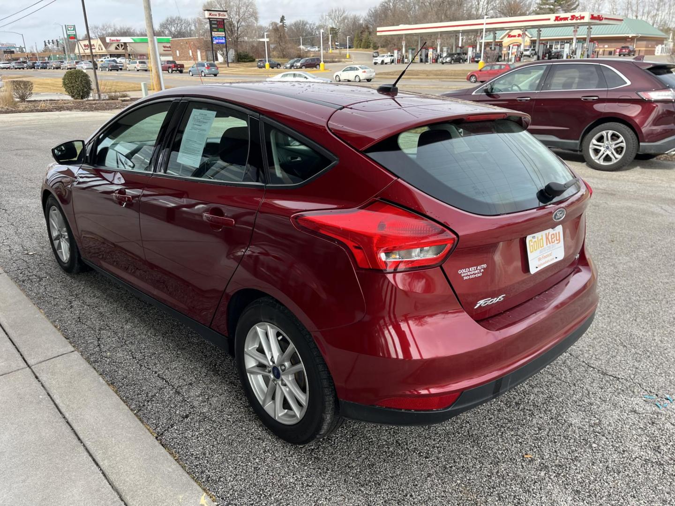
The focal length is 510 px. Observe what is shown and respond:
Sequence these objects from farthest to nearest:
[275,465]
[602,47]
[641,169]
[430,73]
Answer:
[602,47] → [430,73] → [641,169] → [275,465]

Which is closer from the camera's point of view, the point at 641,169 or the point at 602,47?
the point at 641,169

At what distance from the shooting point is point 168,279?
3.12 metres

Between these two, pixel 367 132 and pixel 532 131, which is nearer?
pixel 367 132

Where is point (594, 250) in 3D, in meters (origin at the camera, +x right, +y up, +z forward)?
(2.63, 0.03, 5.22)

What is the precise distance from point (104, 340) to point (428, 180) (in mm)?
2643

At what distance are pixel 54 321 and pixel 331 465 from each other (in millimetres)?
2590

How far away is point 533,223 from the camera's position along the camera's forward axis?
7.43 ft

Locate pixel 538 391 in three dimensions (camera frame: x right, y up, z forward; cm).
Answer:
(118, -81, 300)

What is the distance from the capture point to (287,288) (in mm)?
2225

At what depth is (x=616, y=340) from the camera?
11.6ft

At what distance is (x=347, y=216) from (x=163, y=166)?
155 centimetres

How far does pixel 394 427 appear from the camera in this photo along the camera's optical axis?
275 centimetres

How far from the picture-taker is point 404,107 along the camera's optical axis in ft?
8.12

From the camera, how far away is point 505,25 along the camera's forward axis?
56.2 m

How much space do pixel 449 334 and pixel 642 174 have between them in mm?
8286

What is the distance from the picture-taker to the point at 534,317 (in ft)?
7.63

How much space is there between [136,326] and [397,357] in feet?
8.13

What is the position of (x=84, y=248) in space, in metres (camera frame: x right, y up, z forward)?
(-2.04, 0.04, 4.11)

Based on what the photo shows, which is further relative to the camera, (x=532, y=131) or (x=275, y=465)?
(x=532, y=131)

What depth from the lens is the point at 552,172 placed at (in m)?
2.64

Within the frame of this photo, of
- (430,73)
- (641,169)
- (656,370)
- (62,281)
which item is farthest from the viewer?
(430,73)

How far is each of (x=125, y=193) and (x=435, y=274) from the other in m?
2.27
